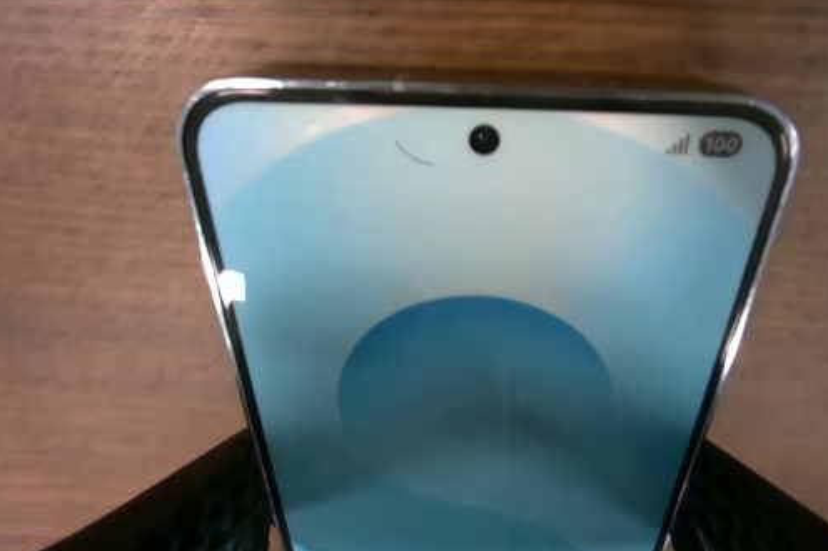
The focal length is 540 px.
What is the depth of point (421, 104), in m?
0.062
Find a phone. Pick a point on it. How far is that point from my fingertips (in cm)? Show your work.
Where the fingertips would meet: at (471, 460), depth ~ 9.5 cm
Phone: at (484, 247), depth ~ 6.9 cm
Ahead = object depth - fingertip depth = 6.9 - 9.5 = -2.6 cm
Right of the fingertips ~ 0.2 cm
Down from the fingertips ~ -3.6 cm
Distance = sqrt(ahead**2 + right**2 + down**2) = sqrt((-2.6)**2 + 0.2**2 + (-3.6)**2) = 4.4 cm
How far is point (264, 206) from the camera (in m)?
0.067
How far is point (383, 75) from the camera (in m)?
0.069
